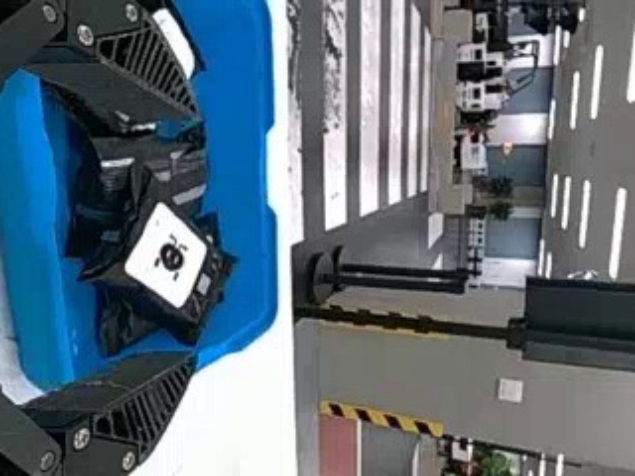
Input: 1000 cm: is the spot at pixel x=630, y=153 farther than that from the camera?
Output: Nope.
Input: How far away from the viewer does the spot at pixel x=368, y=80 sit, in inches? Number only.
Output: 133.2
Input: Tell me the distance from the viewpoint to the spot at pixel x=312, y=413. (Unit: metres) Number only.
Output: 2.721
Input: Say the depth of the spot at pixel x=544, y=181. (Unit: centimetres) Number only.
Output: 1085.7
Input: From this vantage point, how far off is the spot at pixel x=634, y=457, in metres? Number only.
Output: 2.097
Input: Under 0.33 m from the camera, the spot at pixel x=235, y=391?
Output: Nope.
